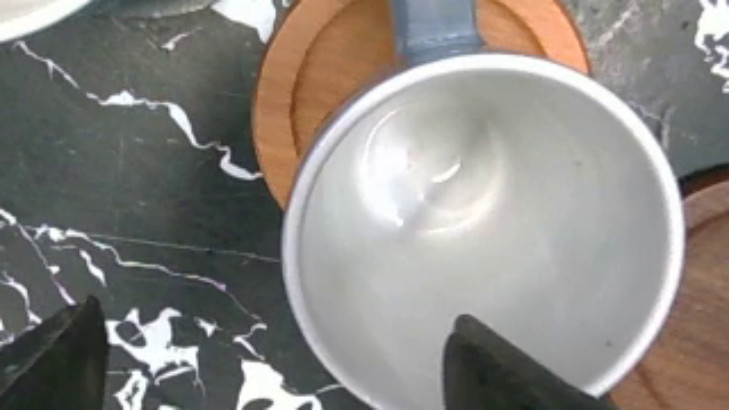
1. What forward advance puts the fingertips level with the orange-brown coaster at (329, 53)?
0.099 m in the pointing direction.
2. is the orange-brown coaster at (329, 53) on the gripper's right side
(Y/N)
Y
